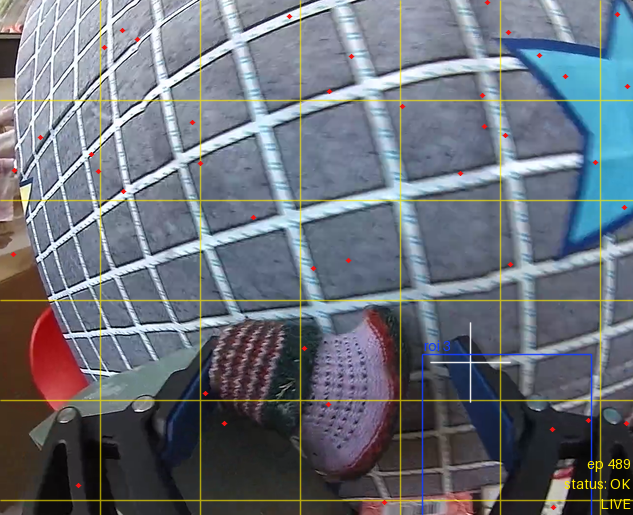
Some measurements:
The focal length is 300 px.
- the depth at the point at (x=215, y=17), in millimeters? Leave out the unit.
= 76
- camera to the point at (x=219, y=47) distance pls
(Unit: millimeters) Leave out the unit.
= 80
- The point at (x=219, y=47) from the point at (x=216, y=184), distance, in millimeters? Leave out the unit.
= 48
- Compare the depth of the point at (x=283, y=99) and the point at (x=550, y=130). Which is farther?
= point at (x=283, y=99)
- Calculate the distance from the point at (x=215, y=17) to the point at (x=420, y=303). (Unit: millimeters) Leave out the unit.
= 119
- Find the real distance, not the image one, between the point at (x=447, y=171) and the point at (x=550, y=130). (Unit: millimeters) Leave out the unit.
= 34
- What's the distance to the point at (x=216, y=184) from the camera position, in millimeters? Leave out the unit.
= 96
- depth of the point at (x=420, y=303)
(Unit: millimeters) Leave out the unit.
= 86
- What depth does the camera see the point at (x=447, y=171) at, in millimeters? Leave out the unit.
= 73
